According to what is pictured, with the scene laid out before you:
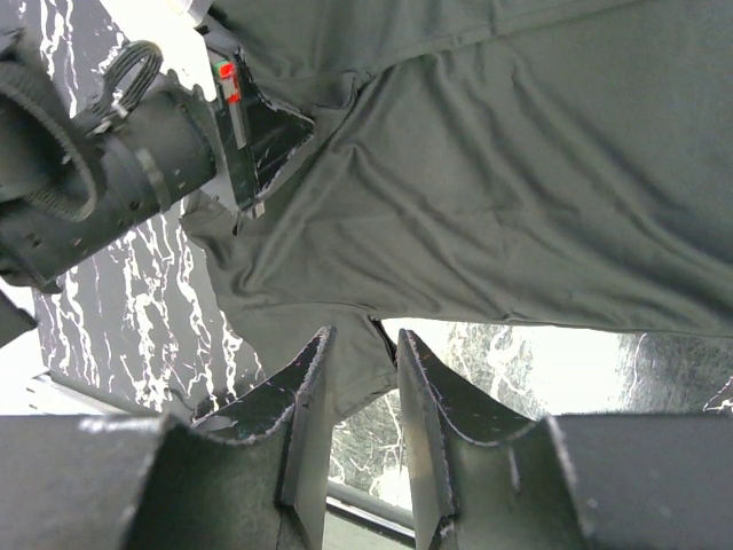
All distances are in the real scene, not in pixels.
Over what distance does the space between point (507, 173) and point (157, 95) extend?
23.4 cm

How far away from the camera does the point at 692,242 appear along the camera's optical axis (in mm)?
290

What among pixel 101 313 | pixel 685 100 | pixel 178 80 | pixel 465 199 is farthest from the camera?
pixel 101 313

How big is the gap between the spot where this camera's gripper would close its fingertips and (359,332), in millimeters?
268

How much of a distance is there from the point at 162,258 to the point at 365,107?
0.300 metres

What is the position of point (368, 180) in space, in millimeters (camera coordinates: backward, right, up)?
(-378, -2, 84)

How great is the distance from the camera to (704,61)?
268 millimetres

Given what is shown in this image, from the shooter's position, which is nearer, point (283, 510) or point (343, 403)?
point (283, 510)

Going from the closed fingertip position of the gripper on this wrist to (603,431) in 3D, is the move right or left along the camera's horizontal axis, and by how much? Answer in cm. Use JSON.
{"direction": "right", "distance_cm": 1.9}

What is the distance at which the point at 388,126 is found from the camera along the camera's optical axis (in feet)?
1.182

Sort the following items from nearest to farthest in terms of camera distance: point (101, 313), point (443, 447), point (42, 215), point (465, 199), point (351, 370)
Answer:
point (443, 447), point (42, 215), point (465, 199), point (351, 370), point (101, 313)

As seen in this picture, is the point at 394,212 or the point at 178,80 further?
the point at 394,212

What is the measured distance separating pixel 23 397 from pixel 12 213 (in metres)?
0.714

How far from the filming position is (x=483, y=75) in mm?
321

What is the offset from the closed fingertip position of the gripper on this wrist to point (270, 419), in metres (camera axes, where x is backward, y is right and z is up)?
(0.072, -0.016, -0.005)

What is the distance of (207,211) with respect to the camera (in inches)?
18.21

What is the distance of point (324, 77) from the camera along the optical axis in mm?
372

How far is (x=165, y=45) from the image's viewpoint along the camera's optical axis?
21.1 centimetres

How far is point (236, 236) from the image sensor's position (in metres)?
0.454

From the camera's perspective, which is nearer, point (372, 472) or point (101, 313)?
point (372, 472)

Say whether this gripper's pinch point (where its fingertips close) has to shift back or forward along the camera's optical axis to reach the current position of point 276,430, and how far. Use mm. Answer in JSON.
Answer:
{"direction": "back", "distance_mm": 80}

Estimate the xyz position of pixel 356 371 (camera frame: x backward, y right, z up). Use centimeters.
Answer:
(-42.7, -1.4, -8.7)

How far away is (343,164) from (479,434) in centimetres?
34.3

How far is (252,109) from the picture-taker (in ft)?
0.833

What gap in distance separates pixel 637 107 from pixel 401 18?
17.8 centimetres

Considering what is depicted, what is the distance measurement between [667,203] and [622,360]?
114 mm

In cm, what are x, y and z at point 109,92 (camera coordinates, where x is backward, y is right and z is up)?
(-21.7, -12.8, 9.2)
